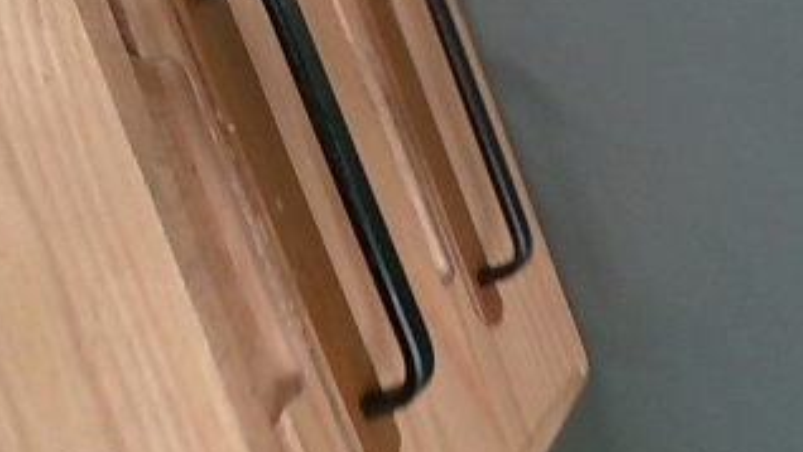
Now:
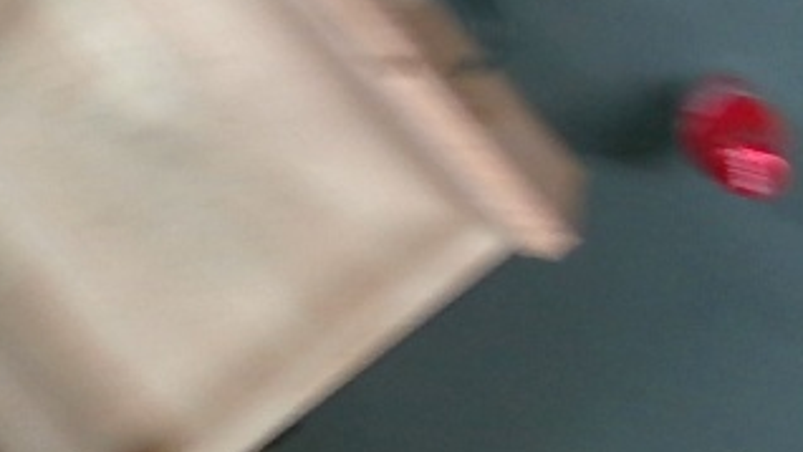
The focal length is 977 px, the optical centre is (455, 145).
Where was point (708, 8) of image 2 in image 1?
out of view
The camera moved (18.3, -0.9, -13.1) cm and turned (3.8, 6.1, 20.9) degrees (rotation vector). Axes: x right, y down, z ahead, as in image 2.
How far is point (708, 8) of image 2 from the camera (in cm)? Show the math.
Match in image 1: out of view, so can't triangulate
Depth ~ 63.7 cm
